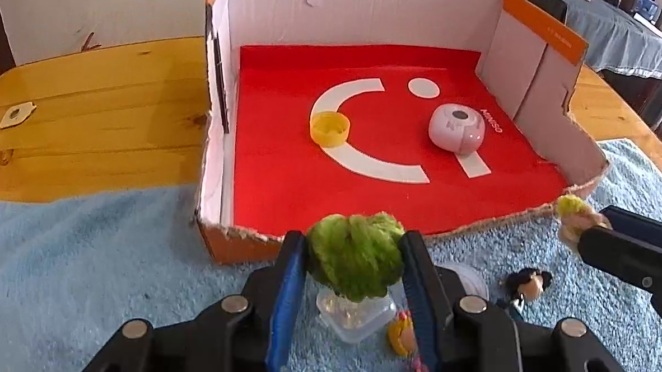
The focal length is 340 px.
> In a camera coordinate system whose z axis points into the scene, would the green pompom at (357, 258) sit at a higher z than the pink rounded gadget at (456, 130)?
no
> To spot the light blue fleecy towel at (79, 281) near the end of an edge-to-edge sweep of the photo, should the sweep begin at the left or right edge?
right
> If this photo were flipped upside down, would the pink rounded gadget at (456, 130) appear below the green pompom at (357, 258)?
yes
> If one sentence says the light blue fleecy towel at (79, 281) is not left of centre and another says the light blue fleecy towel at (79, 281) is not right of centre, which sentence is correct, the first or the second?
the second
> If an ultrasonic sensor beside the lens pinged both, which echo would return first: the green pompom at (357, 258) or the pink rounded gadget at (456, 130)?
the green pompom
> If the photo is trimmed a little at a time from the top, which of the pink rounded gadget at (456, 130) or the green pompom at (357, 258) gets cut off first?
the pink rounded gadget
